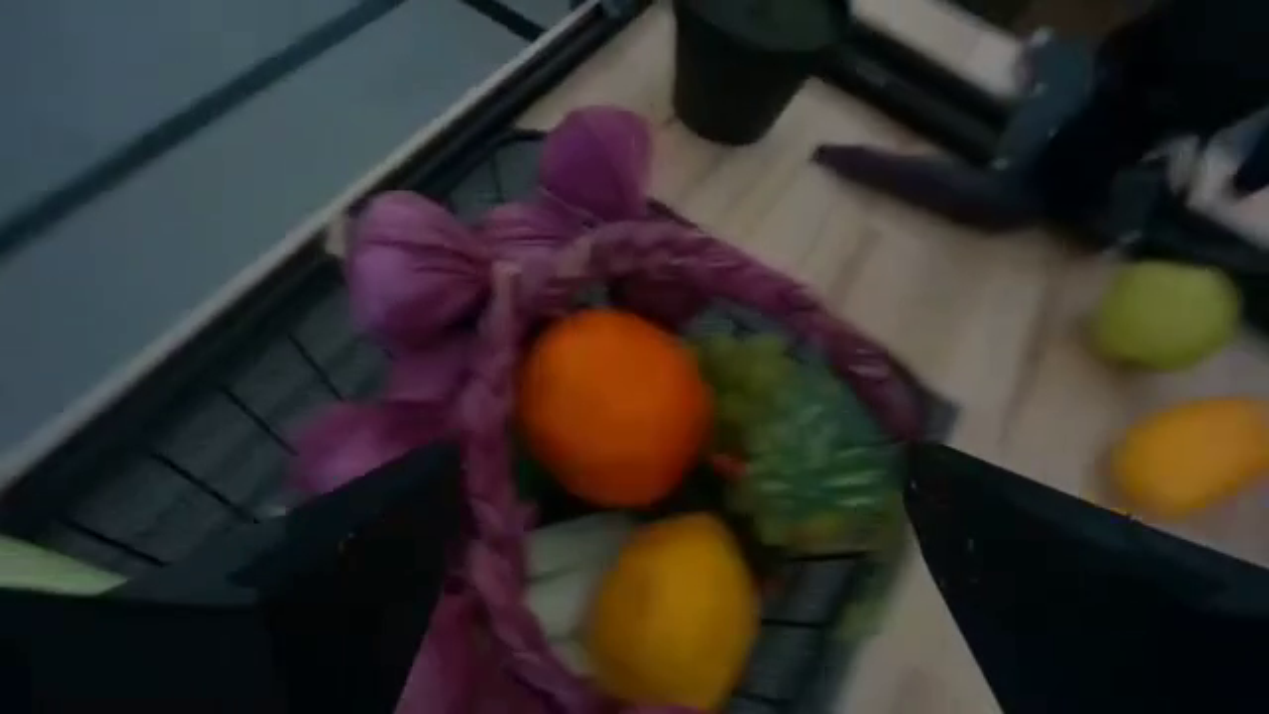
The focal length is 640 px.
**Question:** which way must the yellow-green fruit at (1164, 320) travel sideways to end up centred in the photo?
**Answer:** left

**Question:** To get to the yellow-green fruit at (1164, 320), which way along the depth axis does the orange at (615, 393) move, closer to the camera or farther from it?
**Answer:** farther

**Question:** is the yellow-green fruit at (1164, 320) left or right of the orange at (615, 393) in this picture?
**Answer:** right

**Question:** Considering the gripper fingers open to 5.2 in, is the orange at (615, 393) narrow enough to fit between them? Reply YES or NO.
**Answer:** YES.

